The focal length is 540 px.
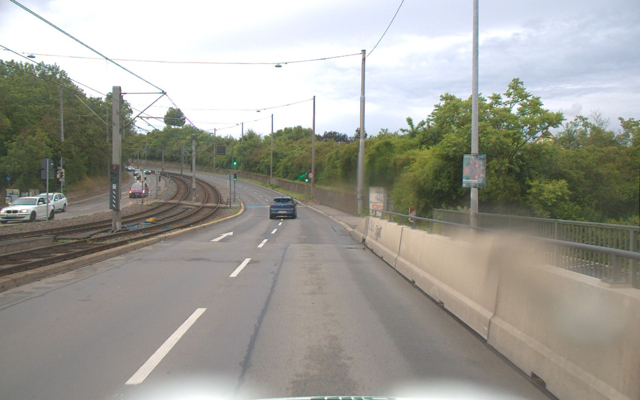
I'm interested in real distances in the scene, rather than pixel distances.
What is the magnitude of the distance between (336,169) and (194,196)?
16725mm

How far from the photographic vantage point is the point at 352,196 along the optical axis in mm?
42053

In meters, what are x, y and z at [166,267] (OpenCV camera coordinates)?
(-3.38, 1.44, 11.45)

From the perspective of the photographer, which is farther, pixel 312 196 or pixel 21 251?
pixel 312 196

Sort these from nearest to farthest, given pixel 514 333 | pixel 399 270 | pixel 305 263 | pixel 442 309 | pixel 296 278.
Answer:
pixel 514 333 < pixel 442 309 < pixel 296 278 < pixel 399 270 < pixel 305 263

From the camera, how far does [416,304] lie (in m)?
7.92

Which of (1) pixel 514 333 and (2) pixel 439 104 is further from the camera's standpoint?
(2) pixel 439 104

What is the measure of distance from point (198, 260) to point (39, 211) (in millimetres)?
22766

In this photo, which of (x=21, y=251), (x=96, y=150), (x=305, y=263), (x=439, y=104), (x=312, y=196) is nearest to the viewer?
(x=305, y=263)

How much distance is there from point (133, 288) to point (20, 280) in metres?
1.92

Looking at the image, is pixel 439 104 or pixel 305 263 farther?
pixel 439 104

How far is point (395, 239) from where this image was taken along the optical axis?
505 inches

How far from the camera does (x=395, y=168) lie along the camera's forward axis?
38.5 m

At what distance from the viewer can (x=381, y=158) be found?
3973 cm

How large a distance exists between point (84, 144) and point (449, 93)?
53707 mm

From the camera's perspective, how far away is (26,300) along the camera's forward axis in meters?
7.87

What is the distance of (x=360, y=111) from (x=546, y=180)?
18.1 meters

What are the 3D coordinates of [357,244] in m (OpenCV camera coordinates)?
(1.06, 1.49, 17.63)

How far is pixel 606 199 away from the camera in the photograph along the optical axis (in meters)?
26.3

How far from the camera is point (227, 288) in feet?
29.4

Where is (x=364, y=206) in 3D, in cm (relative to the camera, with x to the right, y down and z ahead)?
(274, 66, 3798)

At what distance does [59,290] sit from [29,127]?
231ft

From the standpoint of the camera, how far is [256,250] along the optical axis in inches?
604
